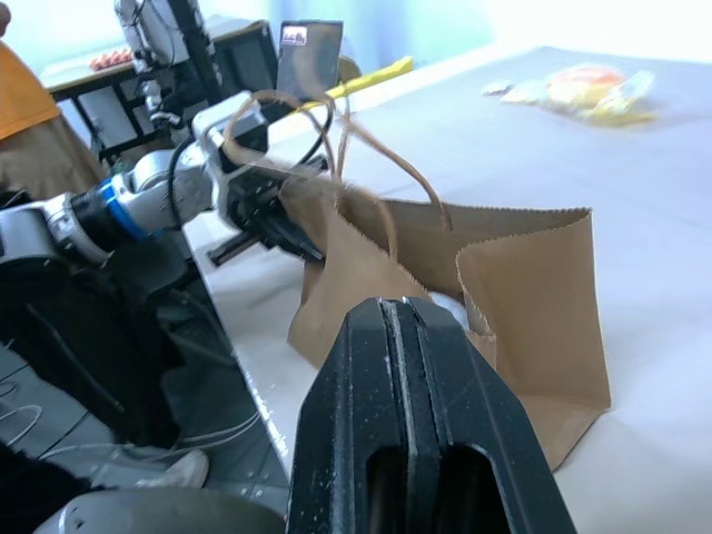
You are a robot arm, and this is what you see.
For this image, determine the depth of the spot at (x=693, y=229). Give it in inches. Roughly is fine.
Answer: The camera is 13 inches from the spot at (x=693, y=229).
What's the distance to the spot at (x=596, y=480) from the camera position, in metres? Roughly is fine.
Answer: Somewhere near 0.22 metres.
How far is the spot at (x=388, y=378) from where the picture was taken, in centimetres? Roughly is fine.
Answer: Approximately 6 centimetres.
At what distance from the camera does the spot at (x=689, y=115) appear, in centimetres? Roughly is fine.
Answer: It's about 48 centimetres away.
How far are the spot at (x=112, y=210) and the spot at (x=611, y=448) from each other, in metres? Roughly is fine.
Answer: Estimated: 0.38 metres.
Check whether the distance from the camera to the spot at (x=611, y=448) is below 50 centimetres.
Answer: yes
